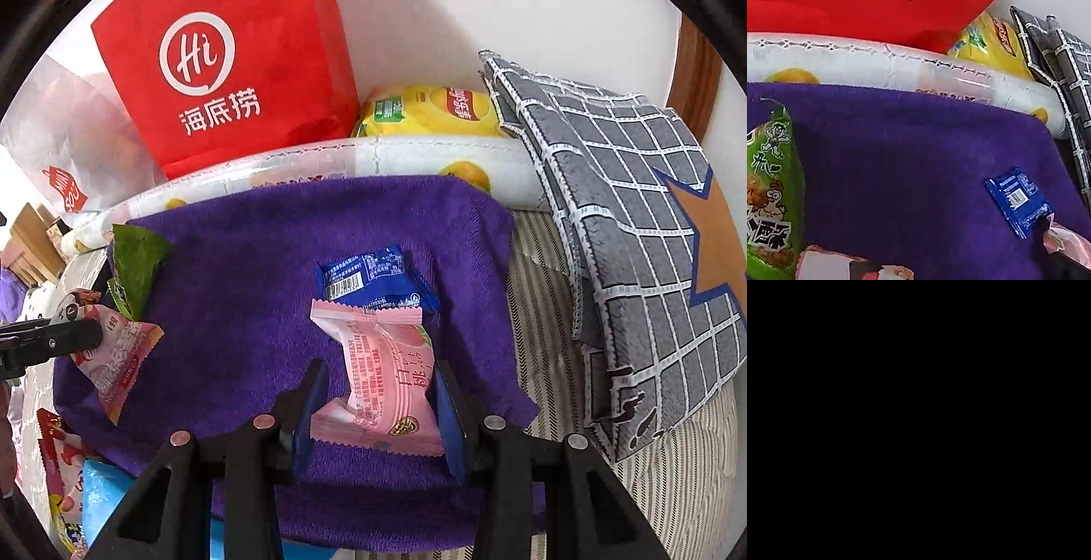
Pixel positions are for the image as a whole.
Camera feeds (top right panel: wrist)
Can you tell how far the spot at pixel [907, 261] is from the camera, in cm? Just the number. 18.5
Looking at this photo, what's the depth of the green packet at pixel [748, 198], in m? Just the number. 0.119
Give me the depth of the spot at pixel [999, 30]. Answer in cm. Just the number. 38.4
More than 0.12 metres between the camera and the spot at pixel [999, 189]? Yes
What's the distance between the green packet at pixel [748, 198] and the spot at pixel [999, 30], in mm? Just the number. 354
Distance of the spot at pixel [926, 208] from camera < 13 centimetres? No
